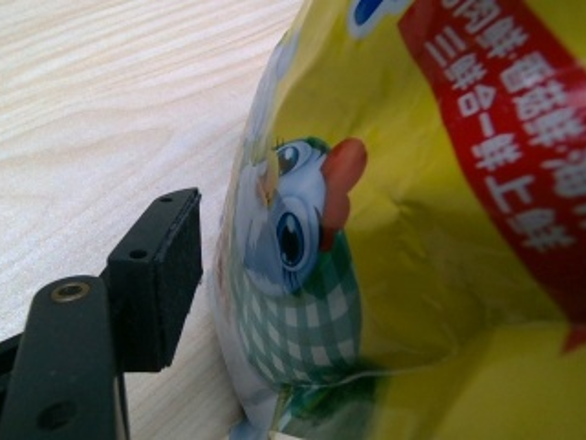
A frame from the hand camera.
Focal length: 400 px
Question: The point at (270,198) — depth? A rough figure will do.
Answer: Approx. 7 centimetres

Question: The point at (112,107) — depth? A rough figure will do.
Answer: Approx. 17 centimetres

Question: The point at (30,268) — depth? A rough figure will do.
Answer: Approx. 13 centimetres

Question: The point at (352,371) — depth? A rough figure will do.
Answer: Approx. 6 centimetres

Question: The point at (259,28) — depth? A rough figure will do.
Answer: Approx. 23 centimetres

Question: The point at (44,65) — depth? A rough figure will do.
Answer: Approx. 17 centimetres

